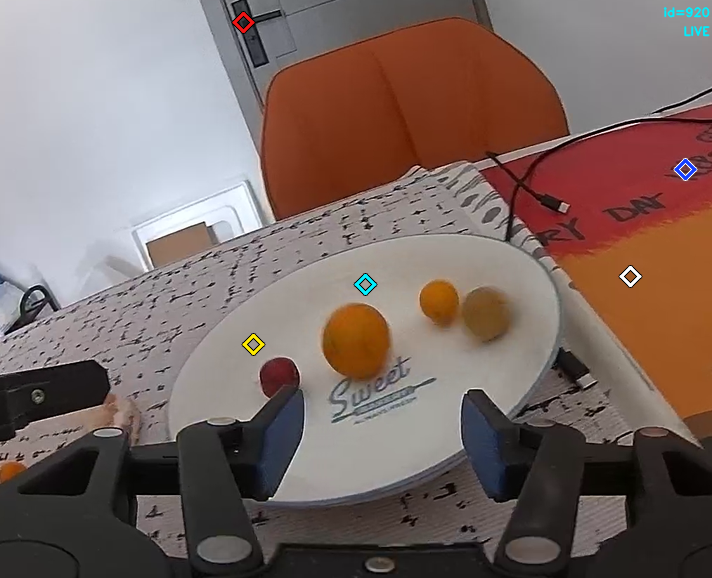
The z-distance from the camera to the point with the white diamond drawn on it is 28.9 cm.
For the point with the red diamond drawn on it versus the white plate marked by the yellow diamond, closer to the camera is the white plate marked by the yellow diamond.
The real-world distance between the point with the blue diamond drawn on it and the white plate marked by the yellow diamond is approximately 37.6 cm.
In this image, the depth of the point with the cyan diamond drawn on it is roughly 32.9 cm.
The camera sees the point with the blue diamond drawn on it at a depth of 37.9 cm.
